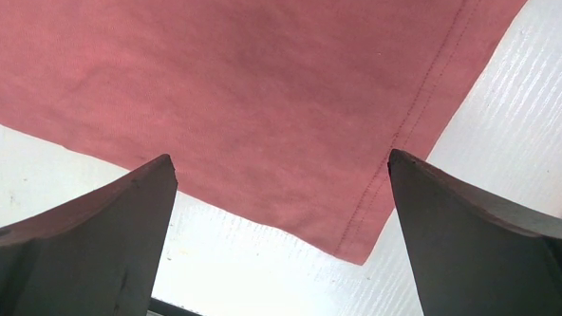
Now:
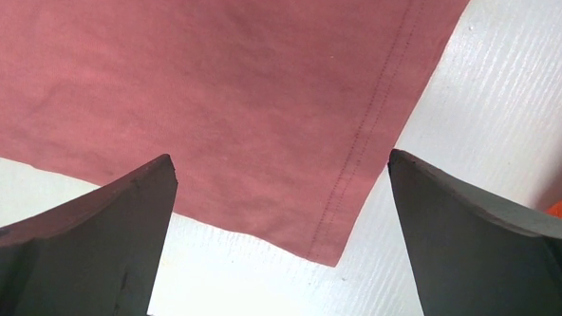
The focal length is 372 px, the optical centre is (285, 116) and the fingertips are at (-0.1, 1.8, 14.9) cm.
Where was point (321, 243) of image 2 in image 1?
[350, 241]
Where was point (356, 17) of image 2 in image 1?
[407, 15]
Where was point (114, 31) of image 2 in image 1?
[159, 16]
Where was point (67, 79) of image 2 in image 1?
[107, 61]
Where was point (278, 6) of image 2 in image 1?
out of view
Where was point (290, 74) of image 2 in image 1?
[334, 69]
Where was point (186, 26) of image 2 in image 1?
[233, 14]
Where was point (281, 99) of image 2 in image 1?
[323, 93]
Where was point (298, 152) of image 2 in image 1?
[335, 148]
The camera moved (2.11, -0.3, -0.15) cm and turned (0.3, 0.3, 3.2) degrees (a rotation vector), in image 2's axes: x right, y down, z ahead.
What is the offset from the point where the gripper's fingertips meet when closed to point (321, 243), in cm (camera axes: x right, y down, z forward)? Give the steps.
Match in image 1: (350, 241)
Lens distortion: small
Corrected for the turn = (350, 241) rotated by (-0.3, -0.3, -3.2) degrees = (355, 239)
Parallax in x = 355 − 321 = 34 px
Pixels from centre = 355 − 285 = 70 px
Depth = (focal length × move right − pixels from centre × move ahead) ÷ parallax = (372 × 2.11 − 70 × (-0.15)) ÷ 34 = (784.92 − (-10.5)) ÷ 34 = 795.42 ÷ 34 = 23.4 cm
Right of the camera = (x − centre x) × depth ÷ focal length = (321 − 285) × 23.4 ÷ 372 = 2.3 cm
Down from the camera = (y − centre y) × depth ÷ focal length = (243 − 116) × 23.4 ÷ 372 = 8.0 cm
From the fingertips = (right, down, depth) − fingertips = (2.3, 8.0, 23.4) − (-0.1, 1.8, 14.9) = (2.4, 6.2, 8.5) cm
Between the fingers? no
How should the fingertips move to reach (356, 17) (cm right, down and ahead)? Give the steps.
Match in image 1: (407, 15)
Lens distortion: small
Corrected for the turn = (407, 15) rotated by (-0.3, -0.3, -3.2) degrees = (399, 11)
Parallax in x = 399 − 356 = 43 px
Pixels from centre = 399 − 285 = 114 px
Depth = (focal length × move right − pixels from centre × move ahead) ÷ parallax = (372 × 2.11 − 114 × (-0.15)) ÷ 43 = (784.92 − (-17.1)) ÷ 43 = 802.02 ÷ 43 = 18.7 cm
Right of the camera = (x − centre x) × depth ÷ focal length = (356 − 285) × 18.7 ÷ 372 = 3.6 cm
Down from the camera = (y − centre y) × depth ÷ focal length = (17 − 116) × 18.7 ÷ 372 = -5.0 cm
From the fingertips = (right, down, depth) − fingertips = (3.6, -5.0, 18.7) − (-0.1, 1.8, 14.9) = (3.7, -6.8, 3.8) cm
Between the fingers? no
